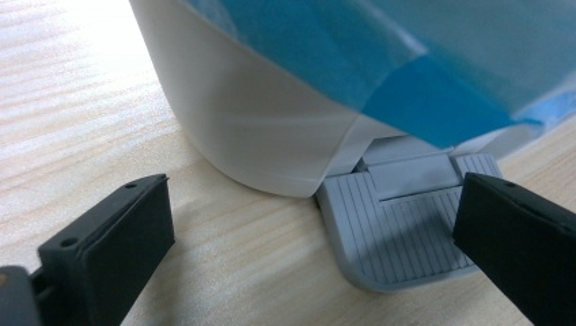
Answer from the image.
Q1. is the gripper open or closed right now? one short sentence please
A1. the gripper is open.

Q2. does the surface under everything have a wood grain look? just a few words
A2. yes, light wood grain

Q3. please estimate depth for the spot at (154, 287)
I need it in millimeters.
A3. 90 mm

Q4. How far is the grey ribbed pedal at (401, 231) from where the picture was taken? I need it in millimeters.
A4. 88 mm

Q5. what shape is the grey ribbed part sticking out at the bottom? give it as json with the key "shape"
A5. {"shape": "rounded rectangle"}

Q6. Is the spot at (284, 209) less than 180 mm from the camera? Write 1 for yes and 0 for no.
A6. 1

